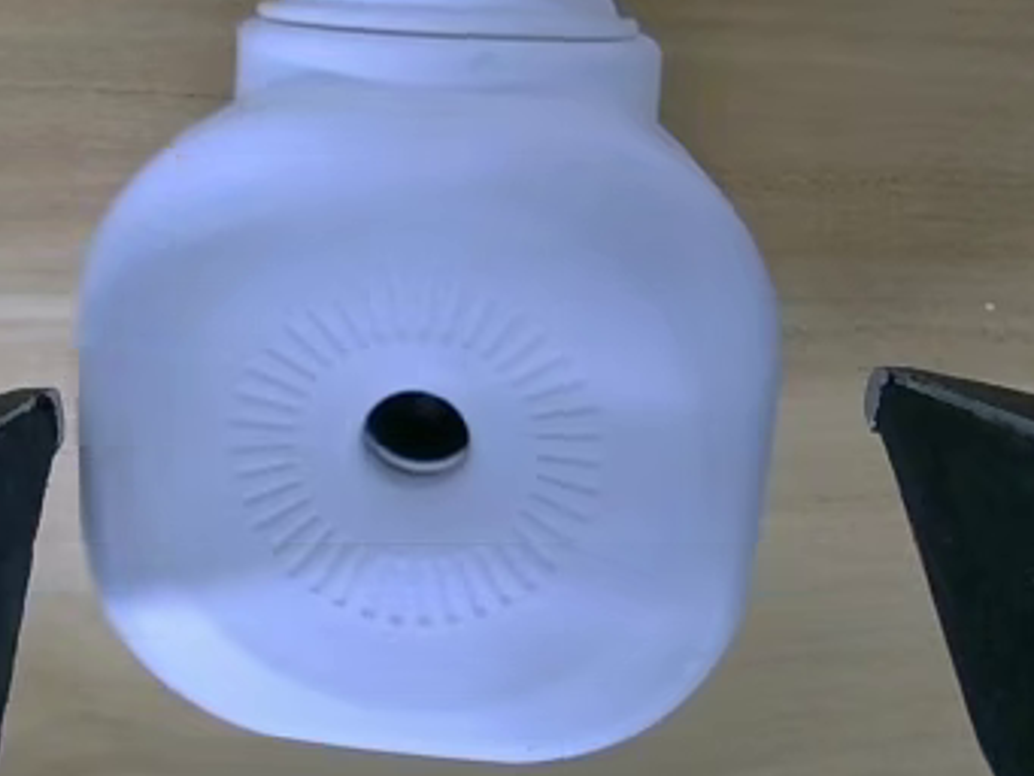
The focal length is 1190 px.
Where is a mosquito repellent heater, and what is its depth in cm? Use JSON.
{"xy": [435, 337], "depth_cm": 8.5}
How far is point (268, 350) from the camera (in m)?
0.09
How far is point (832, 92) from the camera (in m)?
0.12
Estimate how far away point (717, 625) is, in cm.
9.2
